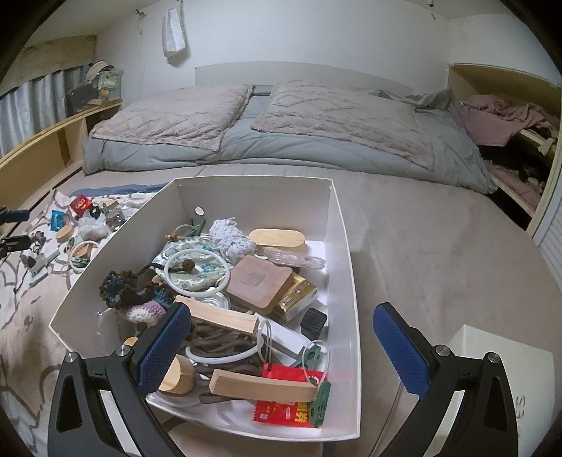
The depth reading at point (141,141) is 67.7 cm.
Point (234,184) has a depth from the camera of 32.8 cm.
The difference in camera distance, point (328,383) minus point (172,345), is 8.2 cm.
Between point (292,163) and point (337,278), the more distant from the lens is point (292,163).
